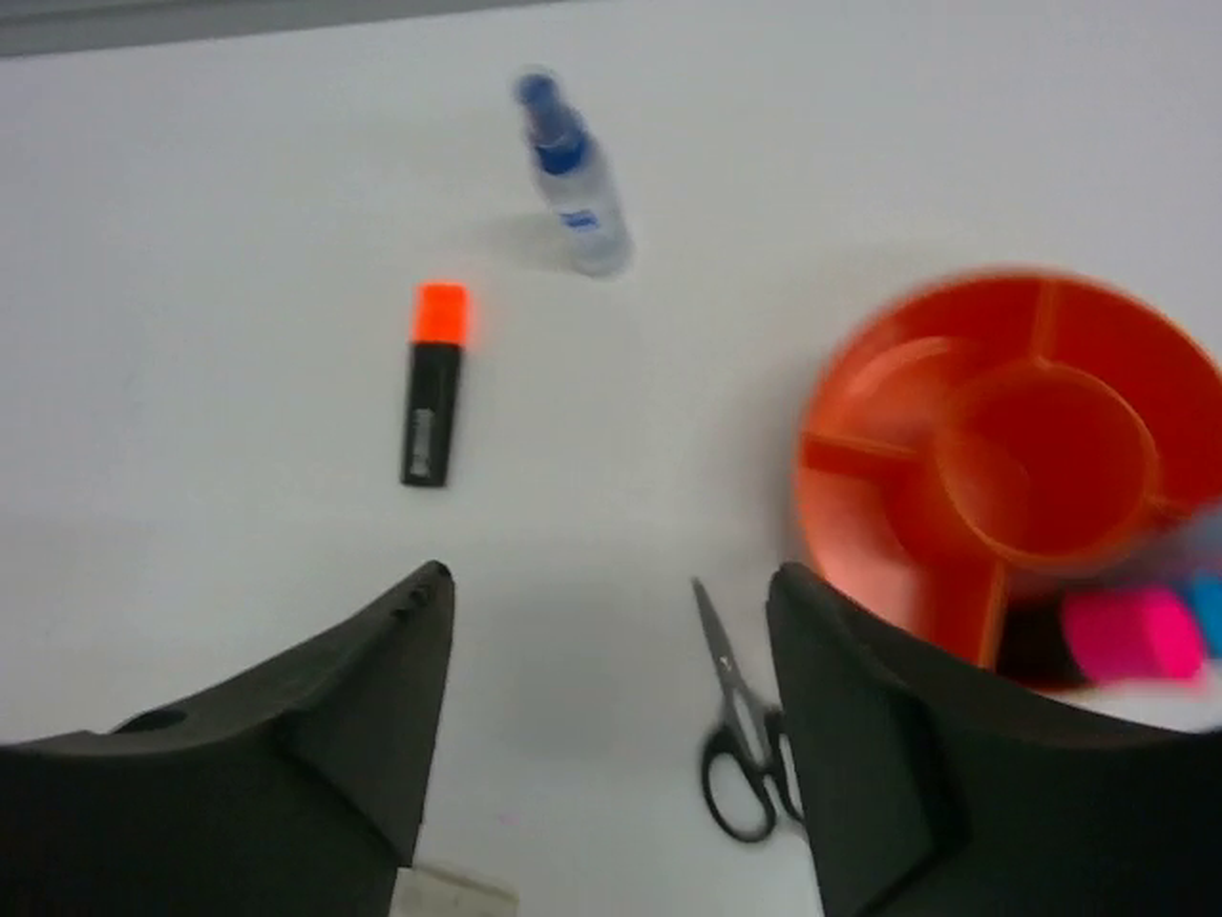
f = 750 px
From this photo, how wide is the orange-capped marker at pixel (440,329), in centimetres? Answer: 2.4 centimetres
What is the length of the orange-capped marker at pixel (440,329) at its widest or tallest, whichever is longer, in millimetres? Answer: 105 millimetres
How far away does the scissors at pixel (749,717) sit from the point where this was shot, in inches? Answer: 13.3 inches
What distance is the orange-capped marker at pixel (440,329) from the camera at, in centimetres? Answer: 38.0 centimetres
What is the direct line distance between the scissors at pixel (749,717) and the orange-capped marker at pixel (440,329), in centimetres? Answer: 23.9 centimetres
